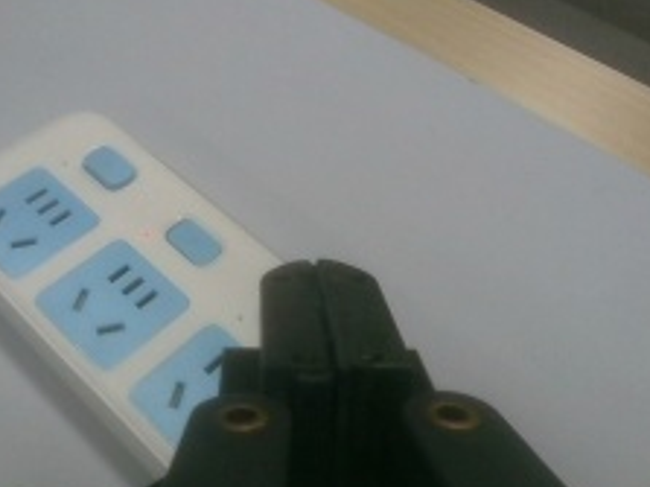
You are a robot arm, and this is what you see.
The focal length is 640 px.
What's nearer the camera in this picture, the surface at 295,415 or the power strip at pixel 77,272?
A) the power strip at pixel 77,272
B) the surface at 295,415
B) the surface at 295,415
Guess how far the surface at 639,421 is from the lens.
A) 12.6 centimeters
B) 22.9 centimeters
B) 22.9 centimeters
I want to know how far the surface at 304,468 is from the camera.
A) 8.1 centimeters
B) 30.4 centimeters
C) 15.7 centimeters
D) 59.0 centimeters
A) 8.1 centimeters
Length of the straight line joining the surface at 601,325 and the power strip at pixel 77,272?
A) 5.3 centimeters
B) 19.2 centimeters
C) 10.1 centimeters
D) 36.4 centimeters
B) 19.2 centimeters
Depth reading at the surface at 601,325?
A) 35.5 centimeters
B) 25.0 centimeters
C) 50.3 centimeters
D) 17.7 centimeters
B) 25.0 centimeters
